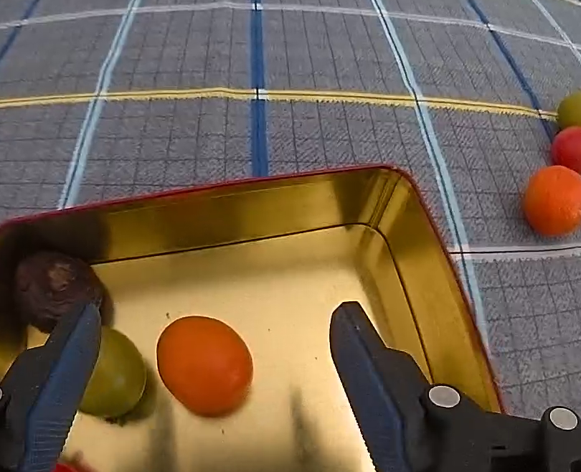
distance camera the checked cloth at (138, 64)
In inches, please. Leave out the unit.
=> 10.8
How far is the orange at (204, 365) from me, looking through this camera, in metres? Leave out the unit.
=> 0.151
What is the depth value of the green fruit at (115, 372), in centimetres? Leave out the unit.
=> 14.5
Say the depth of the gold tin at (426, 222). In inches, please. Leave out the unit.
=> 6.6
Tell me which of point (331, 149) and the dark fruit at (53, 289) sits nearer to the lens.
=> dark fruit at (53, 289)
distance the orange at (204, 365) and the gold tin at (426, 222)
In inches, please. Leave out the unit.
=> 3.9
